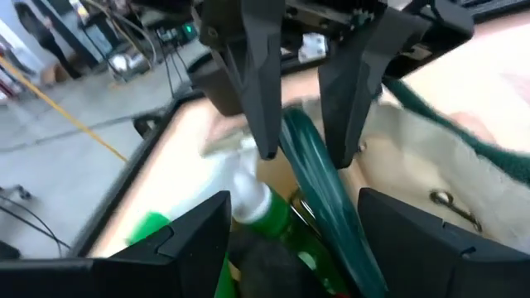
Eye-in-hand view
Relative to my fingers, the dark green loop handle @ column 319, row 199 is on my right.
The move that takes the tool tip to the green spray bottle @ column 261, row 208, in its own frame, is 1 inch left, 1 inch down and 1 inch forward.
